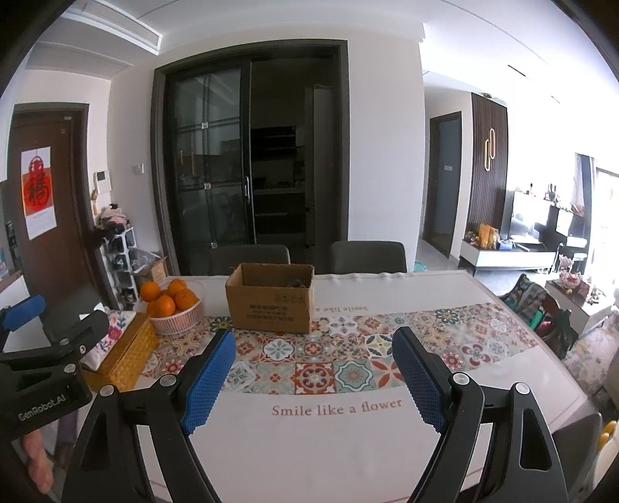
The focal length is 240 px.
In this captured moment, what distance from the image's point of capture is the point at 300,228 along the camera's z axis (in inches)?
143.19

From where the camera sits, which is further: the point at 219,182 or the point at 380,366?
the point at 219,182

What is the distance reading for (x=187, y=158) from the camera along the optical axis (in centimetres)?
158.4

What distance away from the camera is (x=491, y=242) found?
228.5 centimetres

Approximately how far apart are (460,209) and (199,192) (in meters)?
3.010

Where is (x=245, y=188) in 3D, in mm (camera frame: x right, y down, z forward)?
(-513, -594, 1706)

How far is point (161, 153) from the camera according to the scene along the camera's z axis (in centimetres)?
149.0

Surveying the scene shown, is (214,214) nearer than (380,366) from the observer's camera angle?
No

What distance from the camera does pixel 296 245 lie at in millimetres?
3323

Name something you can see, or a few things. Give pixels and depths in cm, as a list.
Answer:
- table [309,445]: 35.0 cm
- floral cover [117,327]: 43.9 cm
- brown cardboard box [270,298]: 60.6 cm

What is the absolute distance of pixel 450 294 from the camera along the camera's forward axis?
82.2cm

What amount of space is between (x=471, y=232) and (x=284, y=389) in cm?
295.0

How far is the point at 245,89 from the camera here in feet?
4.540

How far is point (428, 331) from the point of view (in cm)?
63.7

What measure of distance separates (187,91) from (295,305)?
1.935 metres

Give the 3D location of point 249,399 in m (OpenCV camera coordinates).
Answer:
(-0.138, 0.288, 0.447)

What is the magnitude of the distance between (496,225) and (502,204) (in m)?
0.315

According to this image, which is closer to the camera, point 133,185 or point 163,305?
point 163,305
